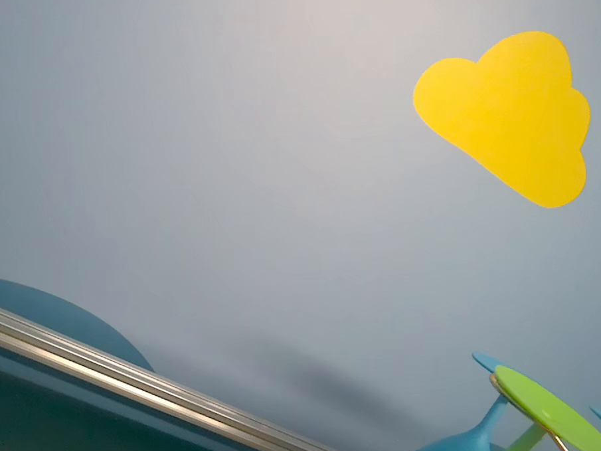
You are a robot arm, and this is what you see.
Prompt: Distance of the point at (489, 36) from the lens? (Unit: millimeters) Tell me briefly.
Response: Seen from the camera, the point at (489, 36) lies at a depth of 535 millimeters.

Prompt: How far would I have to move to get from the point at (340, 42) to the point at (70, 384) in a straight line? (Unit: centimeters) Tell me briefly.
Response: A string stretched from the point at (340, 42) to the point at (70, 384) would measure 48.0 centimeters.

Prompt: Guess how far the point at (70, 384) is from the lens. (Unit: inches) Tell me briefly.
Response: From the viewpoint of this photo, the point at (70, 384) is 19.9 inches away.

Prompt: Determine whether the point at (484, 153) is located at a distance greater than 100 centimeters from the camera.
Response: No.

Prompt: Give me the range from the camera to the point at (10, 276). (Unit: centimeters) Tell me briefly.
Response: The point at (10, 276) appears at a camera distance of 47.7 centimeters.

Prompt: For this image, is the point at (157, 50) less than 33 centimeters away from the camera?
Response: No.

